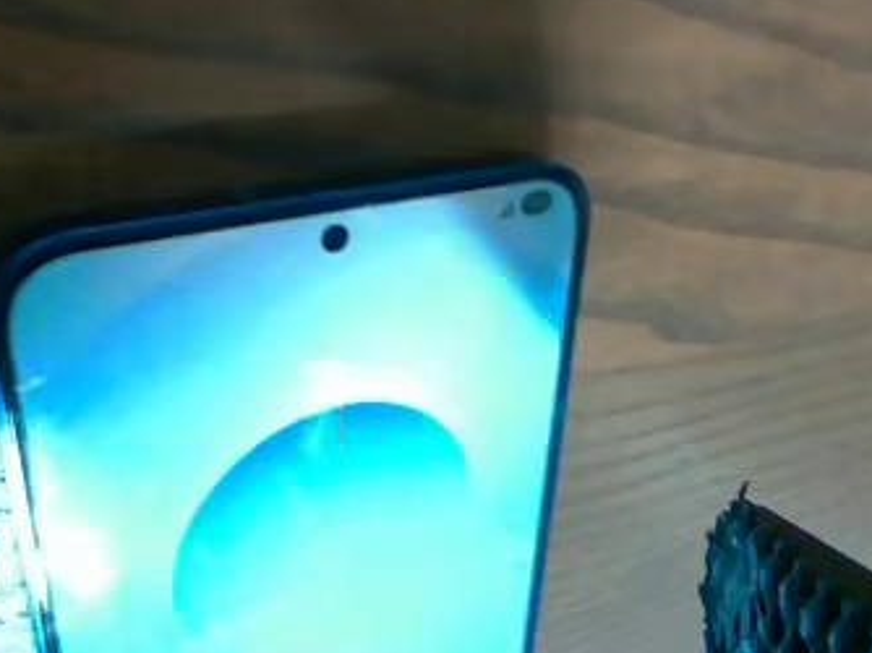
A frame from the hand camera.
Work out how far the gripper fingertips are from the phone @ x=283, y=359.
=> 2 cm.
